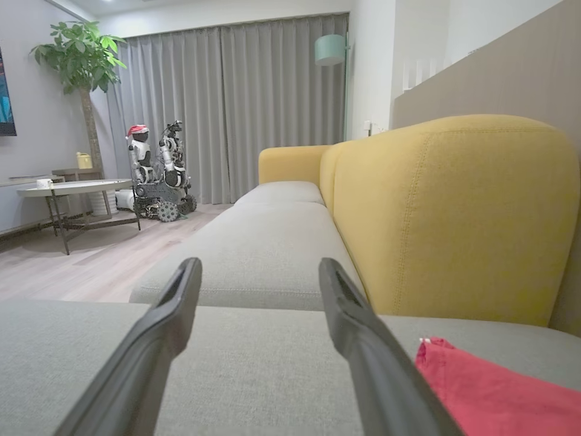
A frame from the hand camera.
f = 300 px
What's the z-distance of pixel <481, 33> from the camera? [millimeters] 1377 millimeters
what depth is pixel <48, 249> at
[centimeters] 197.4 centimeters
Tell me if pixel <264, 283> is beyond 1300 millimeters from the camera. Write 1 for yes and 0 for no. 0
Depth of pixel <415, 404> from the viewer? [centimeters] 6.0 centimeters
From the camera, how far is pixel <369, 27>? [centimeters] 230.7 centimeters
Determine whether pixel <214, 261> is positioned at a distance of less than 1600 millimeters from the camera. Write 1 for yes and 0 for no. 1
